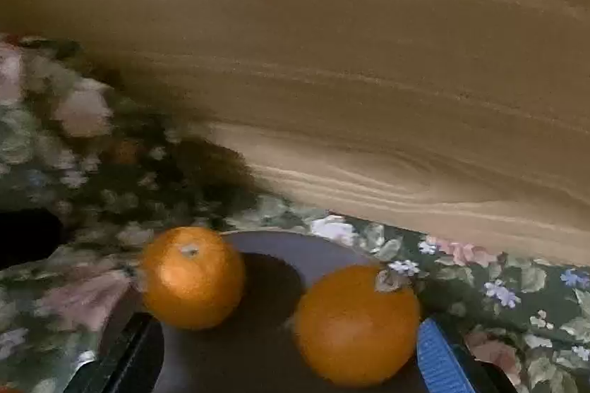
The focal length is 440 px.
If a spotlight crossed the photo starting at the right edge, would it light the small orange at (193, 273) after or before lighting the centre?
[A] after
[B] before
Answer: A
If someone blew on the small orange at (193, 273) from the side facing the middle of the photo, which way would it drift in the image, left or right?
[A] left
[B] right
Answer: A
